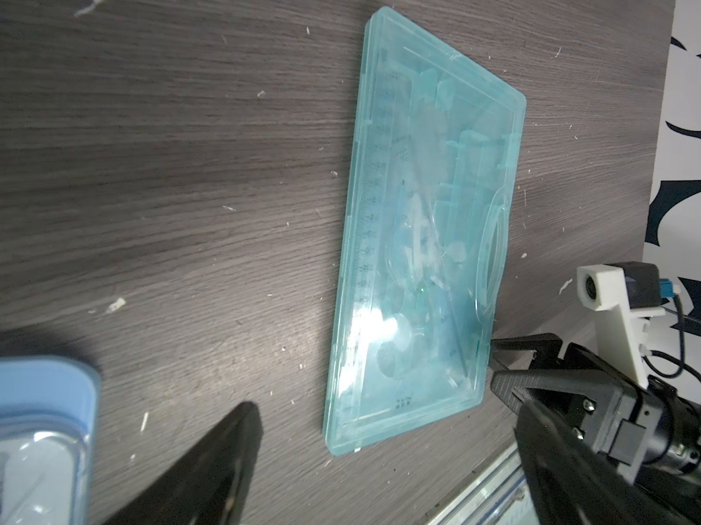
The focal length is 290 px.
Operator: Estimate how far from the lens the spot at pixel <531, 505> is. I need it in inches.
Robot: about 14.9in
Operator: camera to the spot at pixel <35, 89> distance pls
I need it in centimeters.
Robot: about 11.7cm
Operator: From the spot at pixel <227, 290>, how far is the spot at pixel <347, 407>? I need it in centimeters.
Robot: about 11.4cm
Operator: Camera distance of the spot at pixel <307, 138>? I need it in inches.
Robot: about 6.5in
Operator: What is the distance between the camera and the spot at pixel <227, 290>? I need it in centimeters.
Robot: about 16.1cm
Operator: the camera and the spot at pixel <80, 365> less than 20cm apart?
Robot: yes
